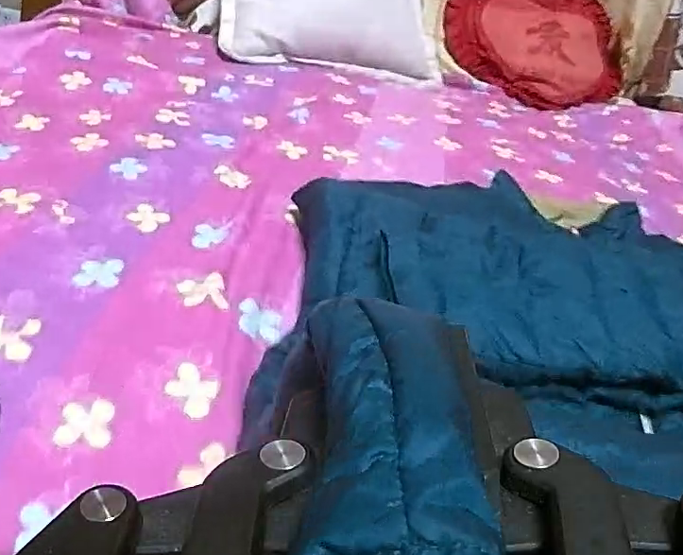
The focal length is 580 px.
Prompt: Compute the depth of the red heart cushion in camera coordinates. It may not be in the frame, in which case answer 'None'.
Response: ~45.9 inches

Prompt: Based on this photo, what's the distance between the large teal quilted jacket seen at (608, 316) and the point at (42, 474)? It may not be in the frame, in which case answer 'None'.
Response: ~14.1 inches

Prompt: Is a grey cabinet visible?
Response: no

